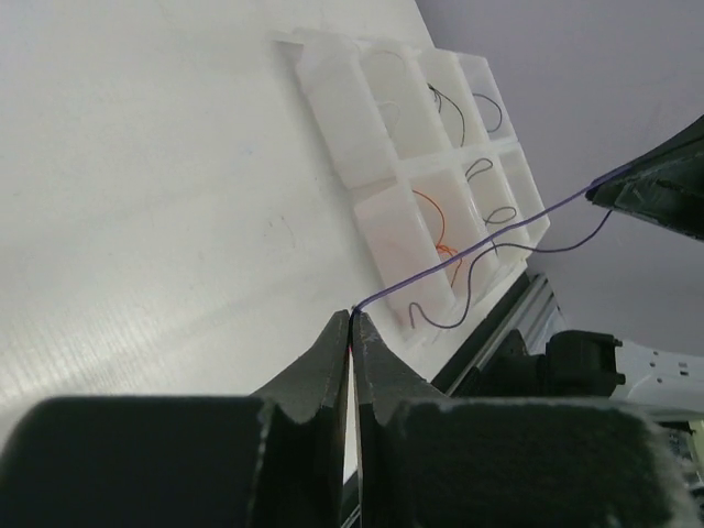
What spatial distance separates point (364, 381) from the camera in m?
0.087

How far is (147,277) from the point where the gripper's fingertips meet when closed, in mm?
207

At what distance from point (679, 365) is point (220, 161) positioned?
20.28 inches

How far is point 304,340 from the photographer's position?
1.253ft

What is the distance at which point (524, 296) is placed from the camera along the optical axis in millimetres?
741

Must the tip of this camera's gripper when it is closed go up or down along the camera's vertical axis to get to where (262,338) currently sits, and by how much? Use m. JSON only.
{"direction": "down", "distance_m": 0.038}

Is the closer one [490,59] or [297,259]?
[297,259]

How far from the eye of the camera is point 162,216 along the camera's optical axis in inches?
12.49

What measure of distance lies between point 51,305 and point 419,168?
0.332m

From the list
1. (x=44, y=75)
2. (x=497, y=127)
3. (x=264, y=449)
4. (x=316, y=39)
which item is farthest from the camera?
(x=497, y=127)

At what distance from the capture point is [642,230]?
703mm

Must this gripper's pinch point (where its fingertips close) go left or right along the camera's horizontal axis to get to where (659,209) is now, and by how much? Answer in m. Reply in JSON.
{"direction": "right", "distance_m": 0.185}

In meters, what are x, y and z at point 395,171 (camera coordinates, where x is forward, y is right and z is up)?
(0.415, 0.039, 0.096)

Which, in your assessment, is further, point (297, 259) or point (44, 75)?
point (297, 259)

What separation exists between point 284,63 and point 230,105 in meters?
0.100

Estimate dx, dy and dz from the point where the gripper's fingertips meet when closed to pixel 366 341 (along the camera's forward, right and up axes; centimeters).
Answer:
(-3.8, 0.5, -0.1)

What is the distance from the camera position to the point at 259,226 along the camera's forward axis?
1.239 feet

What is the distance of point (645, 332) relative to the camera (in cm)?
75.9

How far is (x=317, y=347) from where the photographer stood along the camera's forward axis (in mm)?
106

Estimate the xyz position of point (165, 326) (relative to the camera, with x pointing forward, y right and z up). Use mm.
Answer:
(300, -132, -39)

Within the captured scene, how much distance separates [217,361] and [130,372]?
61 mm

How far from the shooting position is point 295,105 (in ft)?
1.467

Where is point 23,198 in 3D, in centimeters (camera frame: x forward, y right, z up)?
(25.9, -20.1, 4.4)

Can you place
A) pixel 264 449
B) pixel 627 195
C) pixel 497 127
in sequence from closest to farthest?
pixel 264 449 < pixel 627 195 < pixel 497 127

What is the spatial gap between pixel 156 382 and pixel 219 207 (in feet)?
0.475

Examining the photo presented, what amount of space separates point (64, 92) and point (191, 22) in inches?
5.65

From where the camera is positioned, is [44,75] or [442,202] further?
[442,202]
